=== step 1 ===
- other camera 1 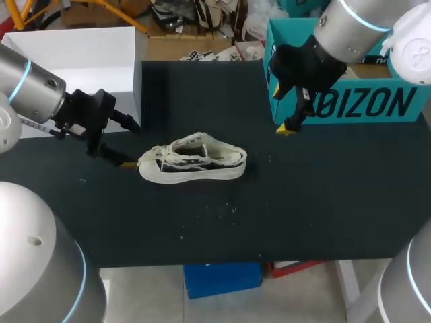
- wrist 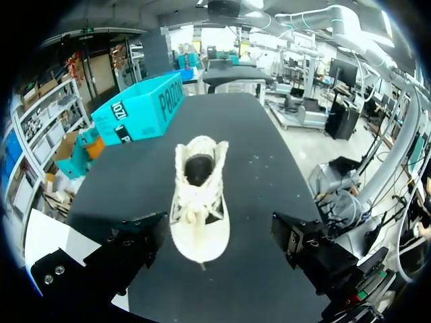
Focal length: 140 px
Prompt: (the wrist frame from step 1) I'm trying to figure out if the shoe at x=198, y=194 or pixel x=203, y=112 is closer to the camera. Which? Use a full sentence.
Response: Measured from the camera, the closer of the shoe at x=198, y=194 and pixel x=203, y=112 is the shoe at x=198, y=194.

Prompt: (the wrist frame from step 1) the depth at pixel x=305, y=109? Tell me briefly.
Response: From the lens, pixel x=305, y=109 is about 160.1 centimetres away.

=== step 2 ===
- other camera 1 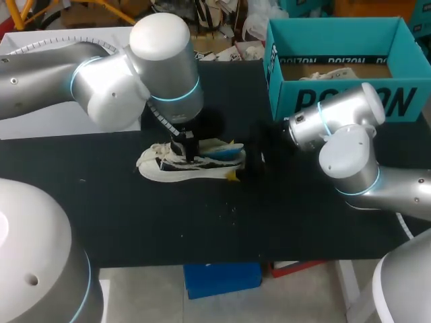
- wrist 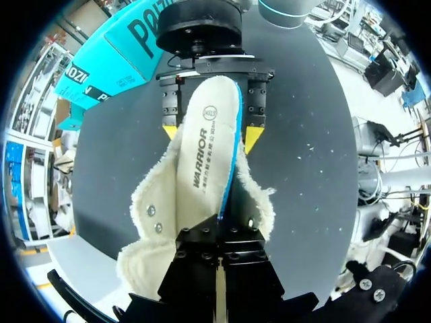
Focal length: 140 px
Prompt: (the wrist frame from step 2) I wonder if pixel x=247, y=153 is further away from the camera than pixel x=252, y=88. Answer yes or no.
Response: Yes.

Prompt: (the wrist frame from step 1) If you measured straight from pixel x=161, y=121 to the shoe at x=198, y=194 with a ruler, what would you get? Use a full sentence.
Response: Measured in 3D, the distance from pixel x=161, y=121 to the shoe at x=198, y=194 is 35.4 centimetres.

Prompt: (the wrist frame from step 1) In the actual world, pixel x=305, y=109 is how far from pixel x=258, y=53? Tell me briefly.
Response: From pixel x=305, y=109 to pixel x=258, y=53 it is 401.5 centimetres.

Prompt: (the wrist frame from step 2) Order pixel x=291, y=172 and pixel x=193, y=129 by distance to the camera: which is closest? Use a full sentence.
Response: Comparing pixel x=291, y=172 and pixel x=193, y=129, the smaller distance from the camera belongs to pixel x=193, y=129.

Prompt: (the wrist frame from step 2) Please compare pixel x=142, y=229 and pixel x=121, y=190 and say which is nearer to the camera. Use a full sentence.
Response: In the comparison between pixel x=142, y=229 and pixel x=121, y=190, the closer to the camera is pixel x=142, y=229.

